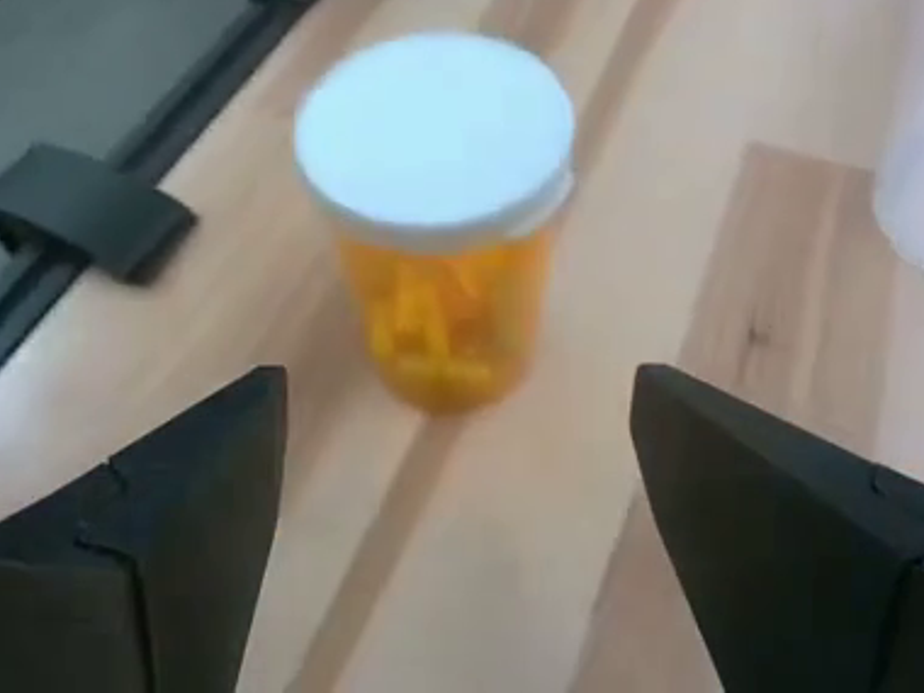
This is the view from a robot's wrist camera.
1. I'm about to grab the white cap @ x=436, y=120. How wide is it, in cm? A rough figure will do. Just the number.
4
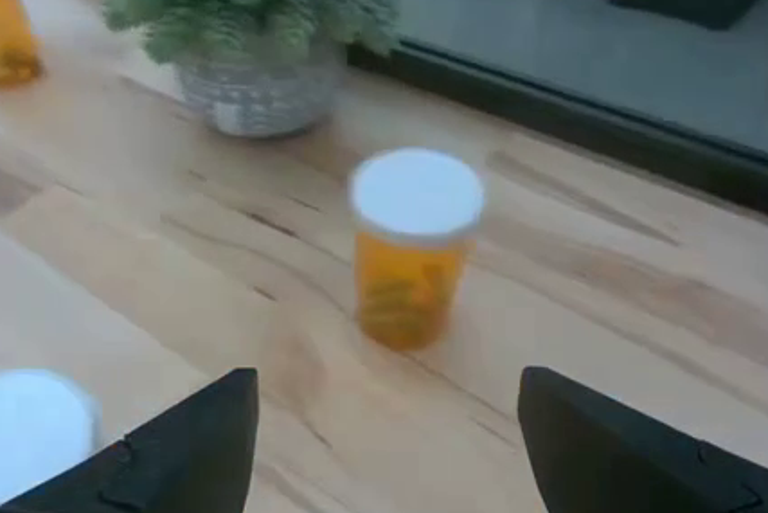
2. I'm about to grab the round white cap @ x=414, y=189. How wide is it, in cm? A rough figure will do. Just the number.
4
